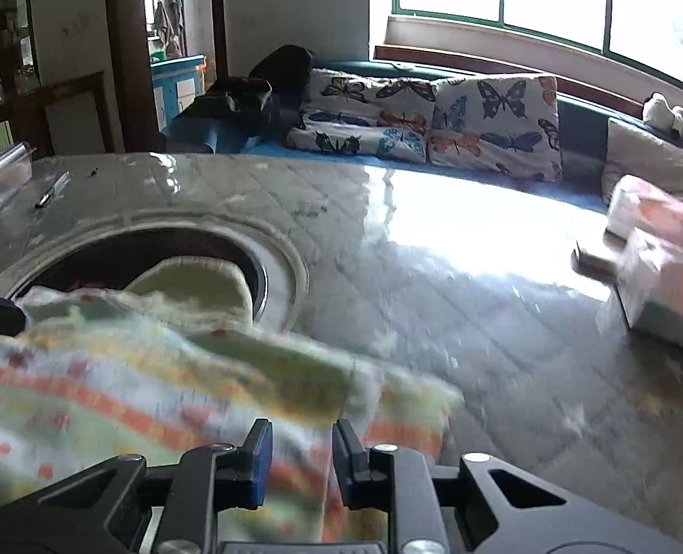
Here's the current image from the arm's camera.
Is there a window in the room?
Yes, there is a bright window at the top right.
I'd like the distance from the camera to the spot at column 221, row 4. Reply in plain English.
71.8 inches or so.
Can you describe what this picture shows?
A dark two-fingered gripper is held over a colorful patterned cloth on a shiny gray table with a round dark inset, with a blue sofa and cushions by a window behind it.
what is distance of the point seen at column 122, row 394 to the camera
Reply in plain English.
Approximately 7.0 inches.
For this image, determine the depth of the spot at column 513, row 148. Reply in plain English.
Roughly 63.2 inches.
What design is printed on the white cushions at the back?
They are printed with butterflies.
